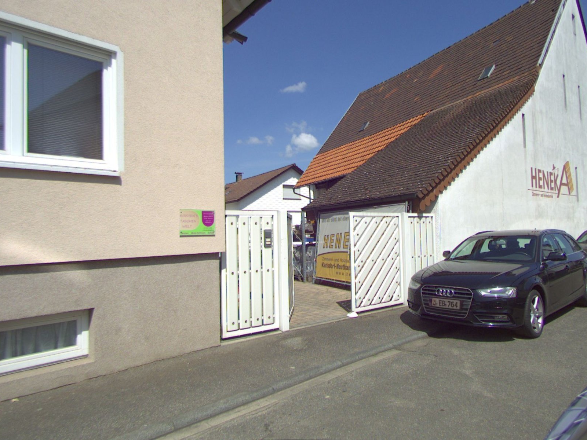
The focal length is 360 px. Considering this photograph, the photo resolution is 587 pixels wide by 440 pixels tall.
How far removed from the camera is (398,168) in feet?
31.6

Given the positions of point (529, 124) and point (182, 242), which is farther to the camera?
point (529, 124)

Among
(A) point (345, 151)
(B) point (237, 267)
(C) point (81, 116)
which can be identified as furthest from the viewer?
(A) point (345, 151)

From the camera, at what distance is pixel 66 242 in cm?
376

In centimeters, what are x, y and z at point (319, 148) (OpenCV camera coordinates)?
(167, -441, 2328)

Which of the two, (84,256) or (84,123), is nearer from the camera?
(84,256)

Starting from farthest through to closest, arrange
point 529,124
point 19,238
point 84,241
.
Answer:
point 529,124 → point 84,241 → point 19,238

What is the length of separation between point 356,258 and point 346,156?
42.8ft

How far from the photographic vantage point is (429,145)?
10.2m

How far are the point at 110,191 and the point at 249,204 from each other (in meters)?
26.3

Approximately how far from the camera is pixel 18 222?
3514 millimetres

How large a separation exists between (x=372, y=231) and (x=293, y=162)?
2589 cm

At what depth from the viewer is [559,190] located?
12.1 meters

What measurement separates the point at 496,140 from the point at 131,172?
8843mm

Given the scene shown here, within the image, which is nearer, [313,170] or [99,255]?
[99,255]

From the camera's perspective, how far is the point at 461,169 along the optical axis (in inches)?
323

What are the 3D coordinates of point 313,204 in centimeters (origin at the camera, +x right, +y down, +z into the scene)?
(61, -45, 1087)

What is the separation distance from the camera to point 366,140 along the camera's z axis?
1814 cm

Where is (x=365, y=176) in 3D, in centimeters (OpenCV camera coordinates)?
(215, -125, 1075)

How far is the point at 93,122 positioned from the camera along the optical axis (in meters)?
4.30

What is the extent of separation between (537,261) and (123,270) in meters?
5.66

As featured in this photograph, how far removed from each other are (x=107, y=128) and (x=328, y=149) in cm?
1841

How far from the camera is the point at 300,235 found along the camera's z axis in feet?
36.2
